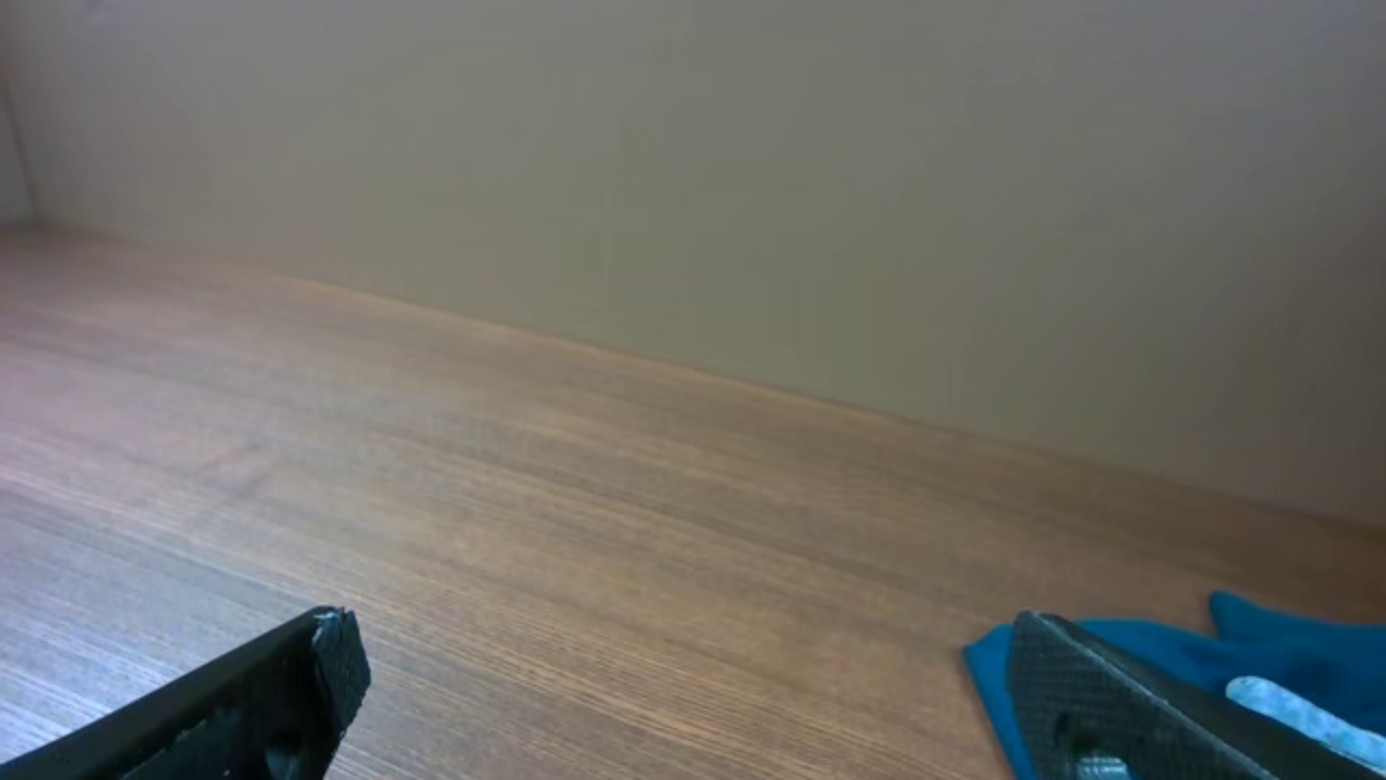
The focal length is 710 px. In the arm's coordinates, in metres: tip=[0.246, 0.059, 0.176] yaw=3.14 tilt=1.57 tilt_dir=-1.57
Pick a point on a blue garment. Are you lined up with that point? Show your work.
Blue garment: at (1296, 651)
Going straight down, the gripper lands: below the picture
Error right in the picture: about 0.345 m
Error up in the picture: about 0.209 m
Picture right, in the arm's axes = (cos(yaw), sin(yaw)) = (cos(3.14), sin(3.14)) = (-1.000, 0.002)
Picture up, in the arm's axes = (-sin(yaw), cos(yaw)) = (-0.002, -1.000)
Move = error right * picture right + error up * picture up = 0.345 * (-1.000, 0.002) + 0.209 * (-0.002, -1.000) = (-0.345, -0.208) m
Goal = tip + move = (0.246, 0.059) + (-0.345, -0.208) = (-0.099, -0.149) m
Length of the move = sqrt((-0.345)^2 + (-0.208)^2) = 0.403 m
Lined up (within 0.02 m)? 0.403 >= 0.02, so no
